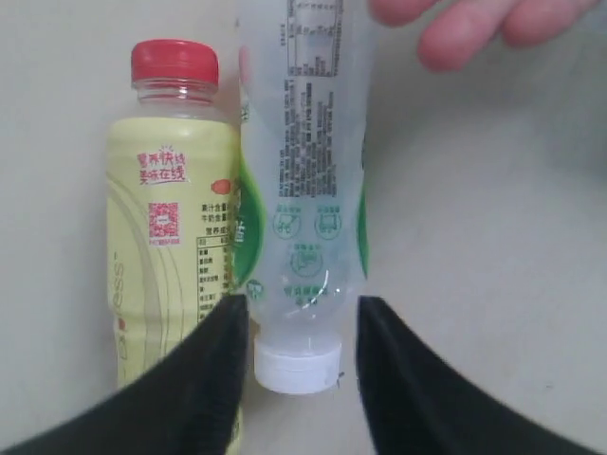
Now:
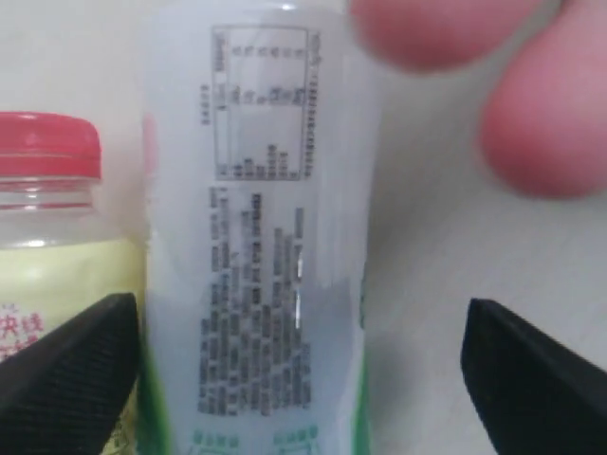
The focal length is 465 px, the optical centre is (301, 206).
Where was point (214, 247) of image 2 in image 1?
[286, 112]
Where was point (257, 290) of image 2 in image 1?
[309, 134]
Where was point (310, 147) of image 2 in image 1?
[337, 59]
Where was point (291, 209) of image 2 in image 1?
[327, 92]
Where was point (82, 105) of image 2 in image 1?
hidden
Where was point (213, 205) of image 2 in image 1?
[286, 89]
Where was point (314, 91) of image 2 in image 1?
[339, 28]
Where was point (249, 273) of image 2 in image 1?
[305, 125]
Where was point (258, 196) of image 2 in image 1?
[310, 84]
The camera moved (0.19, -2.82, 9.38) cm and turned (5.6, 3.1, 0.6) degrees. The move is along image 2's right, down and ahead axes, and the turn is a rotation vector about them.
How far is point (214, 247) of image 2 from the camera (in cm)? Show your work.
In image 1: (286, 112)
Lens distortion: small
Corrected for the turn = (286, 112) rotated by (-5.6, -3.1, -0.6) degrees = (260, 159)
Parallax in y = 159 - 247 = -88 px
Pixels from centre = 159 - 206 = -47 px
Depth = (focal length * move down - pixels from centre * move ahead) / parallax = (465 * (-2.82) - (-47) * 9.38) / (-88) = (-1311.3 - (-440.86)) / (-88) = -870.44 / (-88) = 9.9 cm
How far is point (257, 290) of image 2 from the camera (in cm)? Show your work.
In image 1: (309, 134)
Lens distortion: small
Corrected for the turn = (309, 134) rotated by (-5.6, -3.1, -0.6) degrees = (283, 180)
Parallax in y = 180 - 290 = -110 px
Pixels from centre = 180 - 206 = -26 px
Depth = (focal length * move down - pixels from centre * move ahead) / parallax = (465 * (-2.82) - (-26) * 9.38) / (-110) = (-1311.3 - (-243.88)) / (-110) = -1067.42 / (-110) = 9.7 cm
